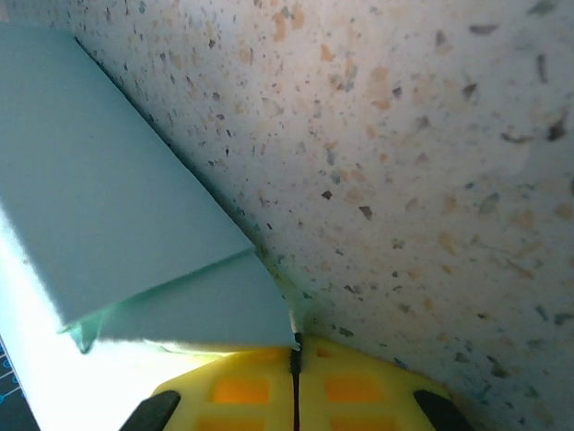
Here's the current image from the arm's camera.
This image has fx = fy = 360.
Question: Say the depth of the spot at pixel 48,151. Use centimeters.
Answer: I'd estimate 7.4cm.

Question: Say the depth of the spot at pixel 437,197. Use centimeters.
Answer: I'd estimate 5.2cm.

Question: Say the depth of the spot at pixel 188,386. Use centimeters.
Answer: I'd estimate 6.4cm.

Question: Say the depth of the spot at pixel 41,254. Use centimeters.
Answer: I'd estimate 6.1cm.

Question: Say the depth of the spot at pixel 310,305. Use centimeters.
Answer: I'd estimate 8.4cm.

